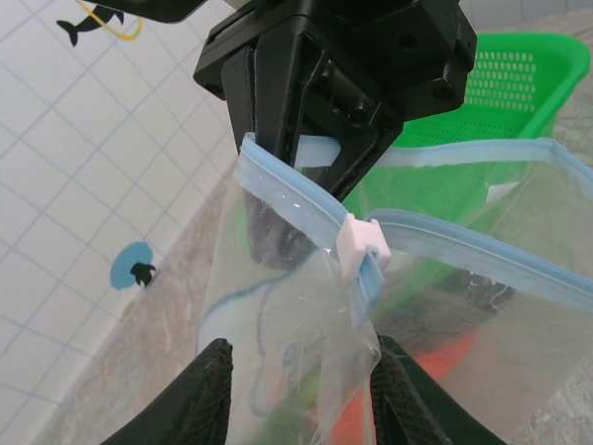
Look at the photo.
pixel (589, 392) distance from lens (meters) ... 0.287
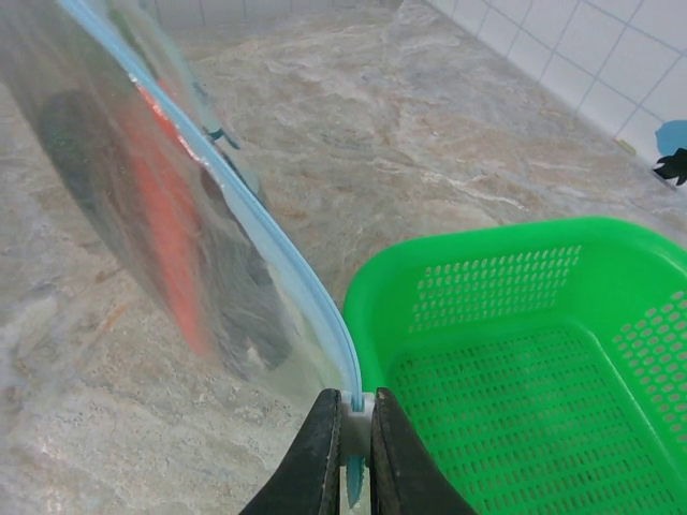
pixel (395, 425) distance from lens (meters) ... 0.073
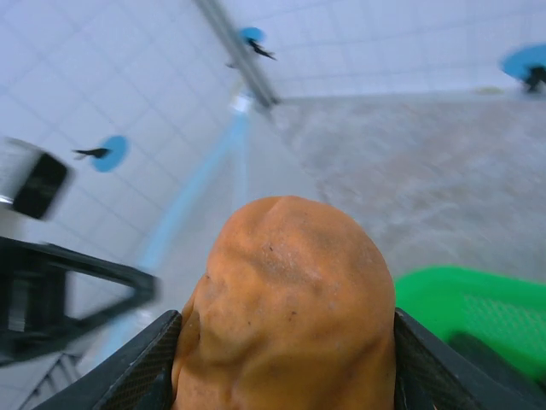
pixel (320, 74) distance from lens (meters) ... 0.730
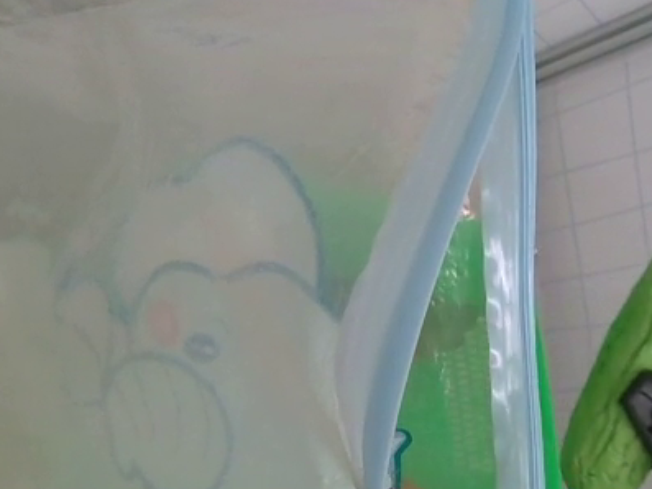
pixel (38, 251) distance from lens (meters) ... 0.322
